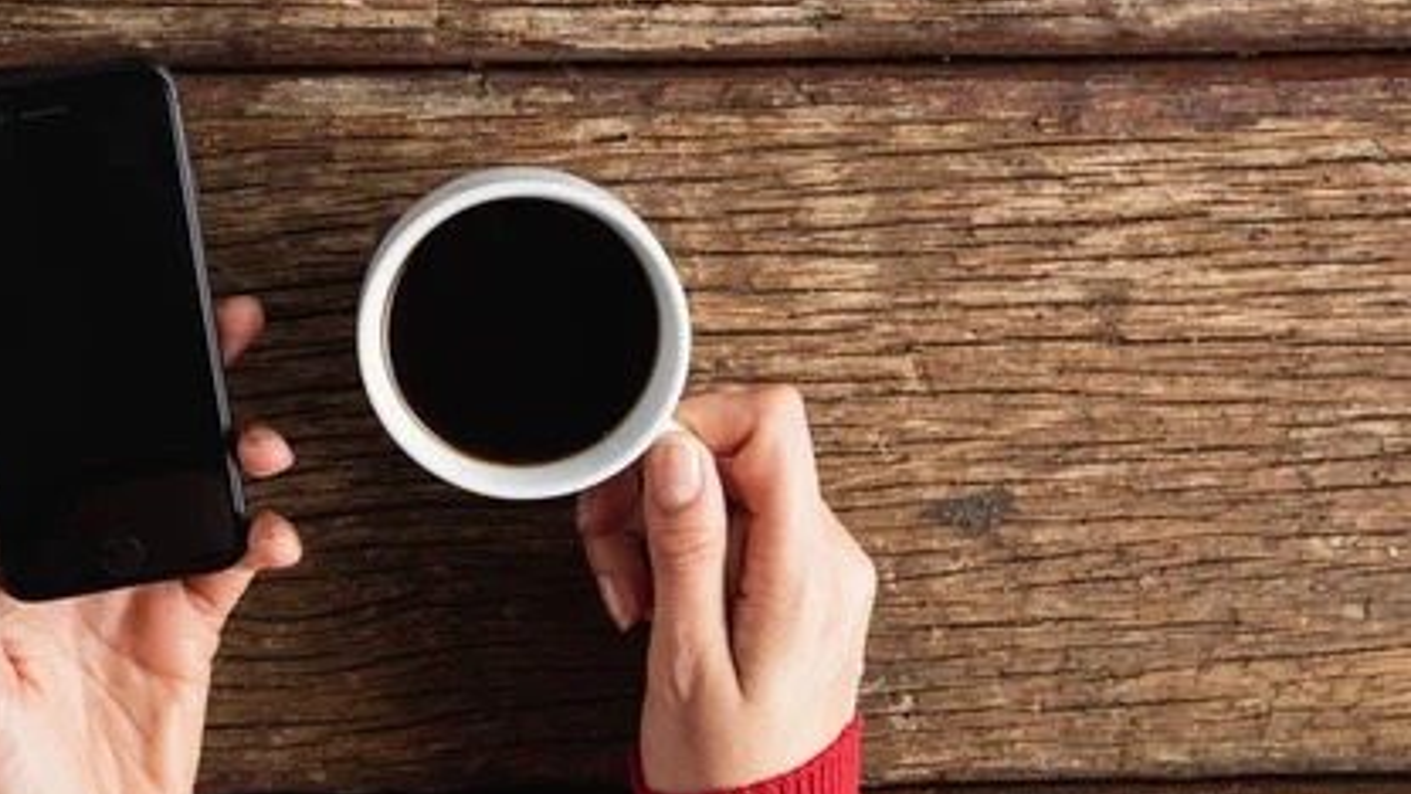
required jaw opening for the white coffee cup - 85 millimetres
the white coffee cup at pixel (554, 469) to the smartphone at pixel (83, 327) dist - 131 millimetres
